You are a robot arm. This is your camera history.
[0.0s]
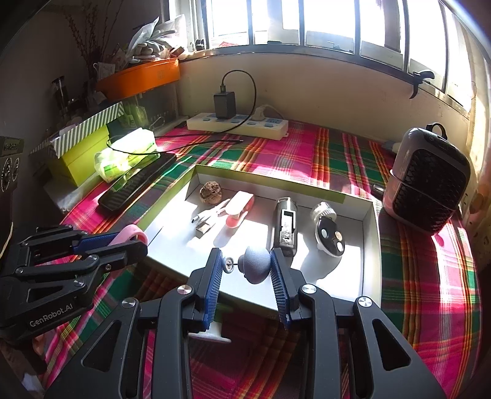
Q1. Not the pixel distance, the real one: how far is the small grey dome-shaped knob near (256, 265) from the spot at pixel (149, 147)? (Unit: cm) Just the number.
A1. 34.8

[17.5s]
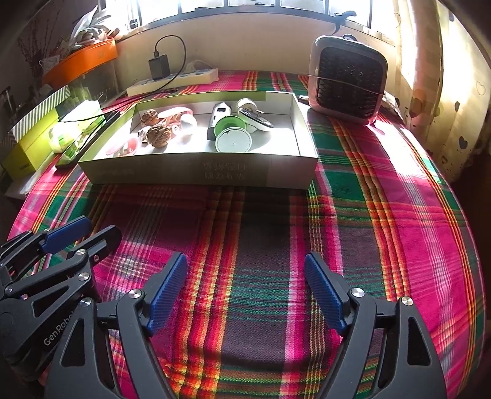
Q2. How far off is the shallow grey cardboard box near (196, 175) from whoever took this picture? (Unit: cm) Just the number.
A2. 15.3

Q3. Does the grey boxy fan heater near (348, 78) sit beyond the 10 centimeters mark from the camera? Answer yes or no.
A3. yes

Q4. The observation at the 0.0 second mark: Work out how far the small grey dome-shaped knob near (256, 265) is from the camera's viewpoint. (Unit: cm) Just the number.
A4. 10.4

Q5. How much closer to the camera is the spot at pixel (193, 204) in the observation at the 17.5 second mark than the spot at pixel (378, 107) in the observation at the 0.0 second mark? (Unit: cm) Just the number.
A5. 18.7

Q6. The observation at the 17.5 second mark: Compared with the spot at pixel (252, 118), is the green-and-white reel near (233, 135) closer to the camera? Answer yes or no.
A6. yes

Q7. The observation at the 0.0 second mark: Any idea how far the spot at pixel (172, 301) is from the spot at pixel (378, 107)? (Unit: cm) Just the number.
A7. 54.3

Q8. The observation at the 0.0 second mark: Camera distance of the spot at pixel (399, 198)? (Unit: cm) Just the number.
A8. 18.3

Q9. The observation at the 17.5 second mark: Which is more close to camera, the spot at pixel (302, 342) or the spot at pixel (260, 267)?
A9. spot at pixel (302, 342)

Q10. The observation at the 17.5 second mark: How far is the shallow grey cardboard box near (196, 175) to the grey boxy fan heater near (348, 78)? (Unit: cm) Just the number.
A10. 24.0

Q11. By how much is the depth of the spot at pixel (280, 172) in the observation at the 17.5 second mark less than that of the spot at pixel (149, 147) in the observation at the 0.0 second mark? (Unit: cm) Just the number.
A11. 19.6

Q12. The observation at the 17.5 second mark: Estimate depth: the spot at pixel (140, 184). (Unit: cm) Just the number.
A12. 16.9

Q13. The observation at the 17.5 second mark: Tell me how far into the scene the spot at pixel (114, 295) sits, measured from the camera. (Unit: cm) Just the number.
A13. 10.3

